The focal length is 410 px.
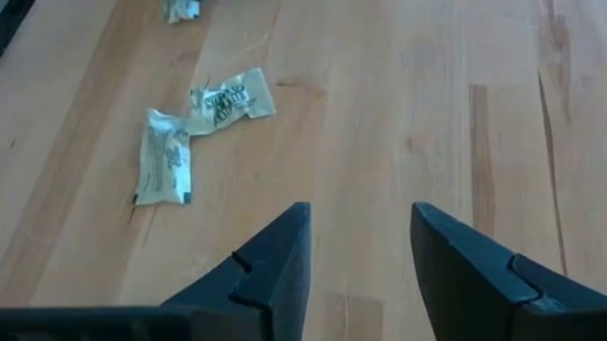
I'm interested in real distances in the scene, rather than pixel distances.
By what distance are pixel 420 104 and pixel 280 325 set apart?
20.5 cm

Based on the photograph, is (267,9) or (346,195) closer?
(346,195)

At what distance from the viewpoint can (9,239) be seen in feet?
0.772

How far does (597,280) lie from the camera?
0.639 feet

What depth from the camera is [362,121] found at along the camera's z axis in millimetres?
246

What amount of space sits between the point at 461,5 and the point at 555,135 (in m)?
0.112

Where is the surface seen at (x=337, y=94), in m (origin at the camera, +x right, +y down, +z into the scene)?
(0.022, -0.047, 0.256)

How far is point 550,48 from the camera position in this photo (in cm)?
25.6

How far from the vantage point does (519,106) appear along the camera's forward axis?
9.46 inches

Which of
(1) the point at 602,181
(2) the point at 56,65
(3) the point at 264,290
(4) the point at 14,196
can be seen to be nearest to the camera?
(3) the point at 264,290

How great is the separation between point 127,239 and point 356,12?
8.07 inches

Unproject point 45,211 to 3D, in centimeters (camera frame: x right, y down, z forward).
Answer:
(-14.4, 2.3, 24.1)

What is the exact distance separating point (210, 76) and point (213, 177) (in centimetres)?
7.2

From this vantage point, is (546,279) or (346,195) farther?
(346,195)

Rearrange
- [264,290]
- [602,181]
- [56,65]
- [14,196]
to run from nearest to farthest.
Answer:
[264,290]
[602,181]
[14,196]
[56,65]

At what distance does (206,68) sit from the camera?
0.900 ft

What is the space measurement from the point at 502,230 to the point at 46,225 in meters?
0.246

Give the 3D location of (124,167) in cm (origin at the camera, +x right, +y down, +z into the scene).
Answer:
(-10.4, -0.2, 24.8)

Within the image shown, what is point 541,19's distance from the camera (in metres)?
0.267

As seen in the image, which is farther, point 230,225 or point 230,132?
point 230,132

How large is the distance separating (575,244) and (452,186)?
67 mm

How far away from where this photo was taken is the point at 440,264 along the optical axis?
3.37 inches

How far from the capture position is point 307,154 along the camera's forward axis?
9.46 inches
